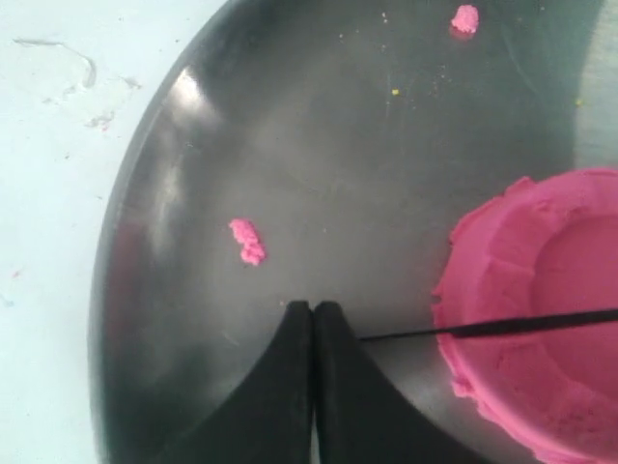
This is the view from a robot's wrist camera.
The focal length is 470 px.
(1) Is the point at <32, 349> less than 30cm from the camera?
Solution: Yes.
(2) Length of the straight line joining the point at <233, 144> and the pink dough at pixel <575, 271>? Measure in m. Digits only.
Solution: 0.097
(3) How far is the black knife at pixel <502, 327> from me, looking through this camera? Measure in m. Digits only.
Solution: 0.105
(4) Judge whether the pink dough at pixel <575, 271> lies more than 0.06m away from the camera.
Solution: Yes.
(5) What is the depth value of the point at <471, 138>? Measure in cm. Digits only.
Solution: 14.6
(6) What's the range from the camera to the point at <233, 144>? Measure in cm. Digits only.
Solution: 14.6
